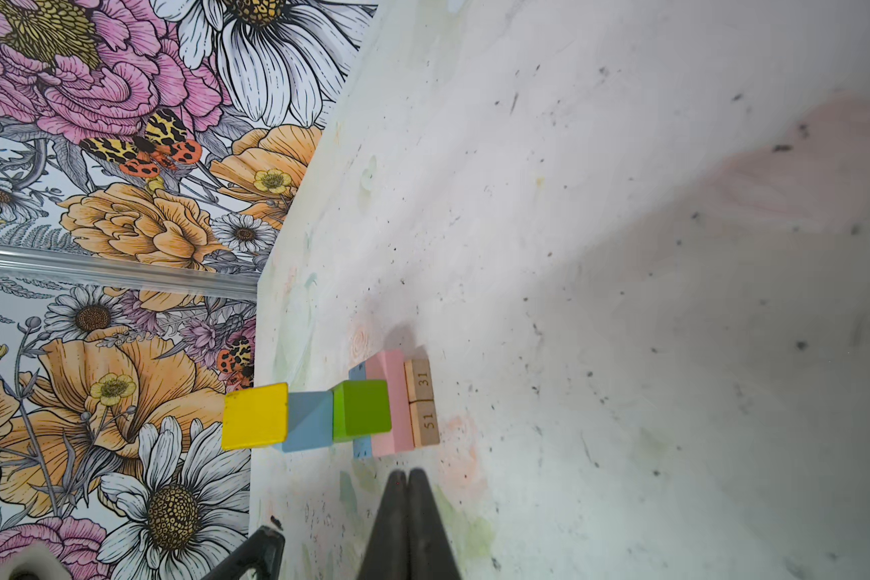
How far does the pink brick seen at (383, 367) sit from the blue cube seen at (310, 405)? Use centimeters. About 5 centimeters.
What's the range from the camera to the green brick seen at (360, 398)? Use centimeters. It's 20 centimeters away.
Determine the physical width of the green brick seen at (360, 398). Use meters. The green brick seen at (360, 398): about 0.03 meters.
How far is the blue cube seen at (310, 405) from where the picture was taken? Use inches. It's roughly 8 inches from the lens.
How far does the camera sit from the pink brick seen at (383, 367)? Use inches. Close to 9 inches.
